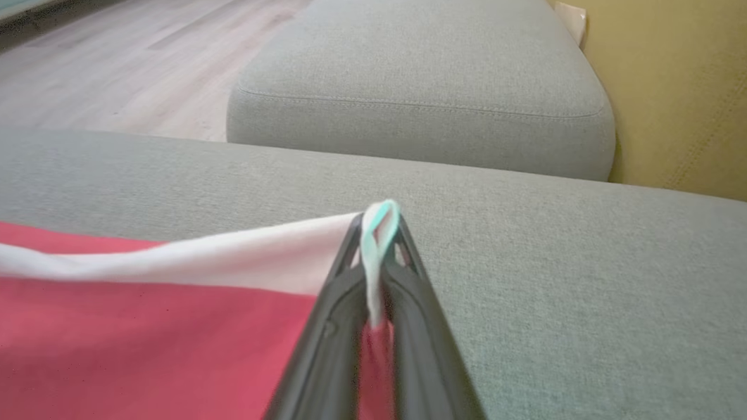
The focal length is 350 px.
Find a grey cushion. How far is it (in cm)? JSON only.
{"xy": [427, 69], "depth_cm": 47.5}
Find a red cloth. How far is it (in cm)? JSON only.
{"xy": [58, 350], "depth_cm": 13.9}
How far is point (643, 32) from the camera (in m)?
0.45
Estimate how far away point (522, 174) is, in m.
0.31
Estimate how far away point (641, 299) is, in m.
0.19
